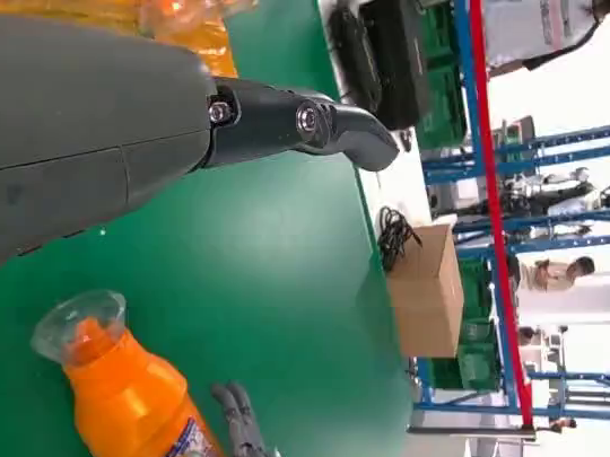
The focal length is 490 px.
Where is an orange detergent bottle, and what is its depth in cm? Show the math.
Position in the image: (140, 425)
Edge pixels: (76, 428), (179, 374)
Apparent span = √((179 - 76)² + (428 - 374)²) = 116 px
Real span ≈ 7.7 cm
Depth = focal length × real span / apparent span = 490 × 7.7 / 116 = 32.5 cm
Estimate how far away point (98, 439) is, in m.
0.325
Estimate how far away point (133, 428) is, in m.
0.323
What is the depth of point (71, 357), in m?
0.317
